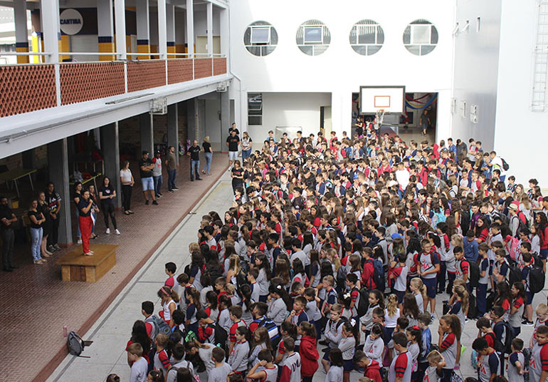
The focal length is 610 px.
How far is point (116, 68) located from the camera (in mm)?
14047

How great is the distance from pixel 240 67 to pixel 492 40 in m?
11.8

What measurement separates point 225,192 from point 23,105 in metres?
11.1

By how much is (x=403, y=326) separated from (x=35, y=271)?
8152 mm

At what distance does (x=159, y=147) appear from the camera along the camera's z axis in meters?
26.1

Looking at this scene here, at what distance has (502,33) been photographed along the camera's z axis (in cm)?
1927

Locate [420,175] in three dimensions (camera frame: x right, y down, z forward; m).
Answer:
(3.90, -0.41, 16.11)

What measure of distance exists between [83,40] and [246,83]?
7429 millimetres

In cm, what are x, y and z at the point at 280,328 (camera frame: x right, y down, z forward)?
(10, 195, 859)

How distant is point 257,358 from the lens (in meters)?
7.59

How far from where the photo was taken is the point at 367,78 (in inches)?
1080

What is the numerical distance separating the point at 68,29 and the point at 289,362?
68.3 feet

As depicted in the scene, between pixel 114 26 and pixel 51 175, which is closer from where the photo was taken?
pixel 51 175

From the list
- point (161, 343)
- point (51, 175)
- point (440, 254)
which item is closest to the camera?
point (161, 343)

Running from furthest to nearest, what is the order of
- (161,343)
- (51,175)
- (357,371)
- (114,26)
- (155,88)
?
(114,26), (155,88), (51,175), (357,371), (161,343)

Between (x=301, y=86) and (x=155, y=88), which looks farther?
(x=301, y=86)

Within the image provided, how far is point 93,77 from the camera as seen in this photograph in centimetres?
1273

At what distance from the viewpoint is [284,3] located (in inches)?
1070

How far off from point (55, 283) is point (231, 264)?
4290 millimetres

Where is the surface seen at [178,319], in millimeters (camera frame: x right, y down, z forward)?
(-1283, 1722, 8133)

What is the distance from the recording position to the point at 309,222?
38.5ft

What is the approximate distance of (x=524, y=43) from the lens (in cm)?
1912

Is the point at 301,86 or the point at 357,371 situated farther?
the point at 301,86
